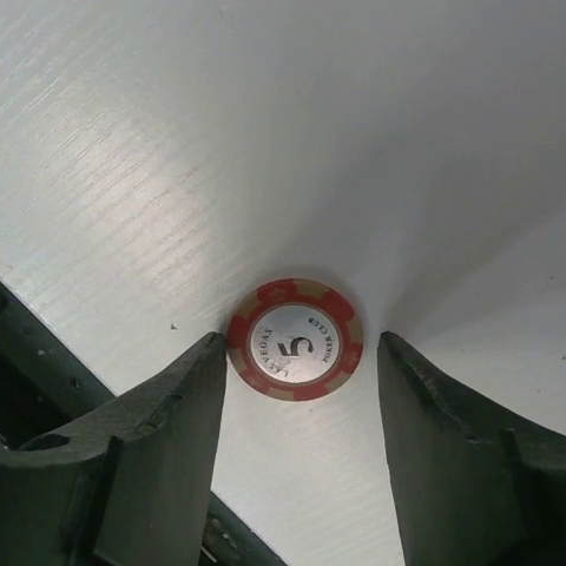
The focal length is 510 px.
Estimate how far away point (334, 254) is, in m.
0.141
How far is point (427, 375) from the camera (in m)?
0.107
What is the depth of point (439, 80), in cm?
12.3
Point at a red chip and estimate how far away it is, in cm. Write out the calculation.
Location: (294, 333)
Endpoints: (295, 278), (295, 400)
Span in the image = 400 − 278 = 122 px
Actual span ≈ 3.8 cm
Depth = focal length × actual span ÷ span in the image = 510 × 3.8 ÷ 122 = 15.9 cm
